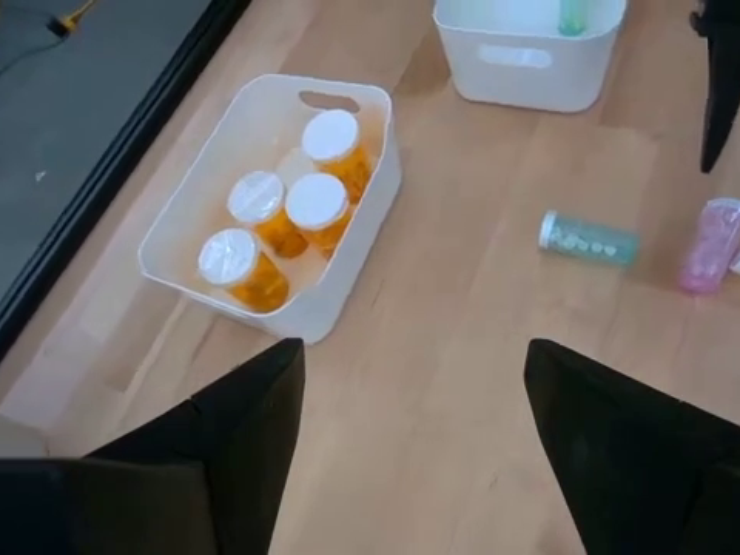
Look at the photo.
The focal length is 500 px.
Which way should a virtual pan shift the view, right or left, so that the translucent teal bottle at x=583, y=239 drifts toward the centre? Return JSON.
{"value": "right"}
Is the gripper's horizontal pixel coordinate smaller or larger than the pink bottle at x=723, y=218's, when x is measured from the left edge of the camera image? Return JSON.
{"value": "smaller"}
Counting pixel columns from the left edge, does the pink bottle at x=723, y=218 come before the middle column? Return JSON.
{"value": "no"}
